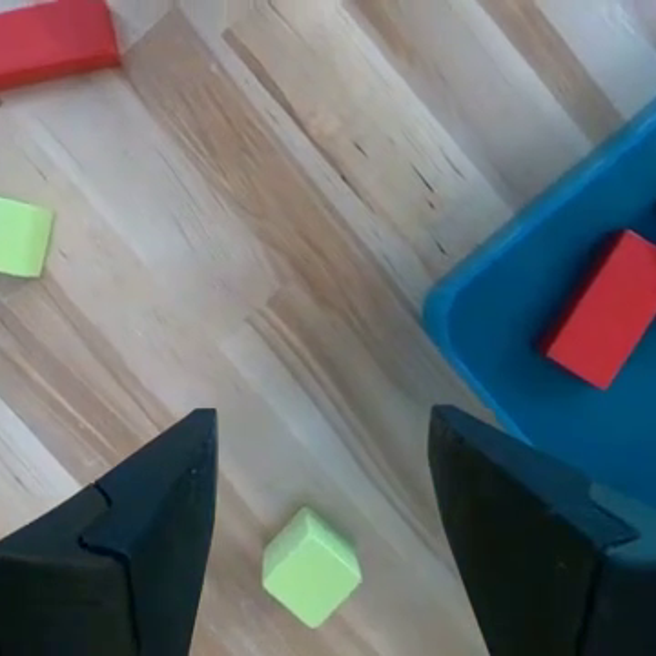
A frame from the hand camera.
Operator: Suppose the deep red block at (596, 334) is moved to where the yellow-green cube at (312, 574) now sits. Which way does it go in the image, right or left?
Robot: left
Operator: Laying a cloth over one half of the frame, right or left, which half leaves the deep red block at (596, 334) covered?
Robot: right
